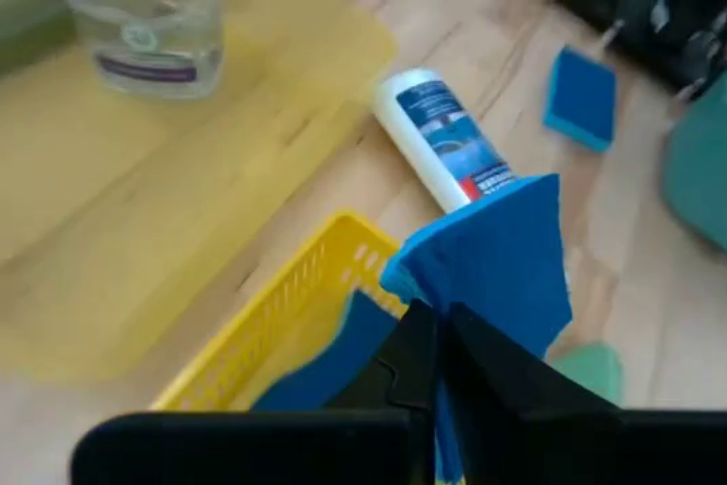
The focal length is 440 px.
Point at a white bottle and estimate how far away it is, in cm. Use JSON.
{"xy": [458, 163], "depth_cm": 28.8}
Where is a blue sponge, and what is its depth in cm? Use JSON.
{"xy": [580, 105], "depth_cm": 39.5}
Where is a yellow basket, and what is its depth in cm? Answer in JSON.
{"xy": [284, 325], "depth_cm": 22.4}
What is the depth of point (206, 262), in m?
0.240
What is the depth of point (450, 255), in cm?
11.4
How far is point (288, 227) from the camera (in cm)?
26.7
